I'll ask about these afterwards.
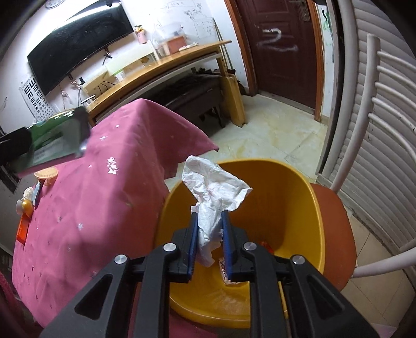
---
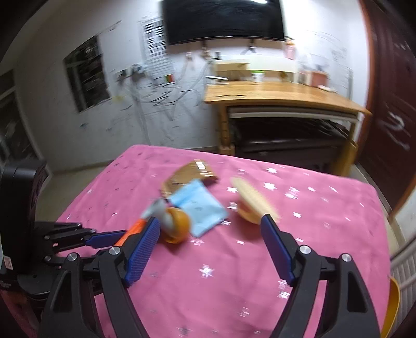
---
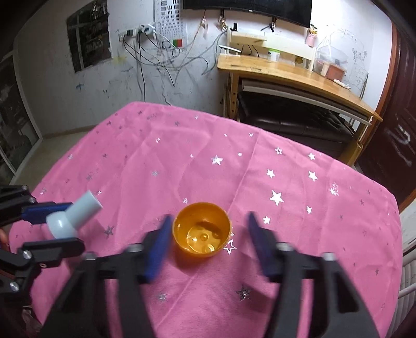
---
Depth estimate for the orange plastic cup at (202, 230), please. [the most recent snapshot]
11.6 centimetres
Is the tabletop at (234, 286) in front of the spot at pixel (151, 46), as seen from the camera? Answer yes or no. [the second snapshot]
yes
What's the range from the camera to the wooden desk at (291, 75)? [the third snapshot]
59.8 centimetres
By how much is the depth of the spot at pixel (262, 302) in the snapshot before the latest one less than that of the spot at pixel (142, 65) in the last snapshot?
94.6 centimetres
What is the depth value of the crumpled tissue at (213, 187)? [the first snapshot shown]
13.2 centimetres
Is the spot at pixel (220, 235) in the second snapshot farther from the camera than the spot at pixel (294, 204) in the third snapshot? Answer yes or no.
yes
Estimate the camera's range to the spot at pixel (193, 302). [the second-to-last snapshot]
12.3 centimetres
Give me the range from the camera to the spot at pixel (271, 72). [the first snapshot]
125.5 centimetres
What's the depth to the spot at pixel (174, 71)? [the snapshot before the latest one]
112.8 centimetres
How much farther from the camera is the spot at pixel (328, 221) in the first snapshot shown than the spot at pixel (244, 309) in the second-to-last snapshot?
19.1 centimetres
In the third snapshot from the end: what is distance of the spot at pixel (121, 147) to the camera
16.2 centimetres
